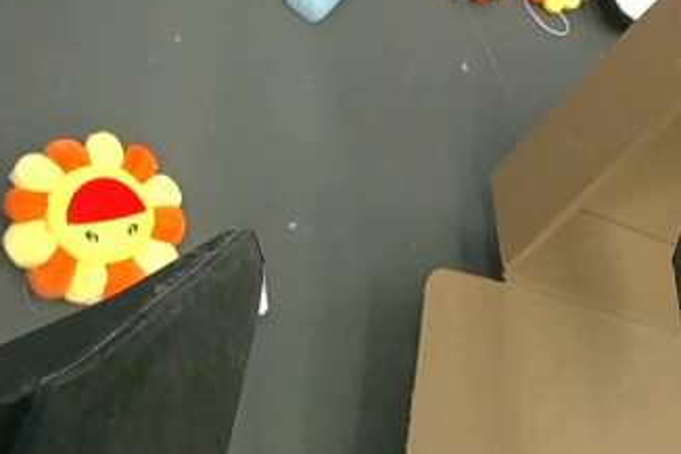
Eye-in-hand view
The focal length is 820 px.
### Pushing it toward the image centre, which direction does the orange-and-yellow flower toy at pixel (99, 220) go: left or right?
Right.

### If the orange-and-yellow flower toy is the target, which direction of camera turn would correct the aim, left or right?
Left.

